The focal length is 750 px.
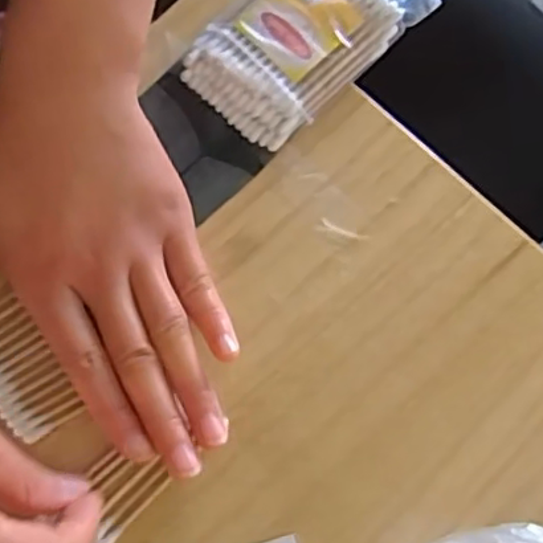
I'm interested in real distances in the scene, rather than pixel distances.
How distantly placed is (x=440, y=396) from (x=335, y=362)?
0.045 m

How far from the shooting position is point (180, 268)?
0.301 meters

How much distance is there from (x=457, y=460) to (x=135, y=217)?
0.537 feet

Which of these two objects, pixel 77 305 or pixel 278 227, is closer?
pixel 77 305

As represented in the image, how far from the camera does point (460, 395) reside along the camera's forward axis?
0.319 m

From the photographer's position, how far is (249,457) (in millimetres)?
302

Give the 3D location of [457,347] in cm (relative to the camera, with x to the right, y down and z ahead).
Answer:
(7.7, 3.2, 32.3)

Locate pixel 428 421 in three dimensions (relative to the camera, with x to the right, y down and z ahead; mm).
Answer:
(64, 62, 316)

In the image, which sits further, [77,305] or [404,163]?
[404,163]

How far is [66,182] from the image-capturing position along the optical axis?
0.283 meters

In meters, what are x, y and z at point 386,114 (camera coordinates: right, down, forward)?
(0.051, -0.070, 0.350)

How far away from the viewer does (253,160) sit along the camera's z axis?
13.24 inches

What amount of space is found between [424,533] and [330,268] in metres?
0.115

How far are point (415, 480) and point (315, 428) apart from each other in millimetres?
45

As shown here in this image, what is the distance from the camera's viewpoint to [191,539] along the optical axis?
0.954ft

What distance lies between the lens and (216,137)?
1.106 feet

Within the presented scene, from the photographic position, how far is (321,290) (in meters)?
0.325

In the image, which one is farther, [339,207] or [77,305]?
[339,207]

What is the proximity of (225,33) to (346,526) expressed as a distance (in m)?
0.216

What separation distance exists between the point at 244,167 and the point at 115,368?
0.108 meters

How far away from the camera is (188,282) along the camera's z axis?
0.301m
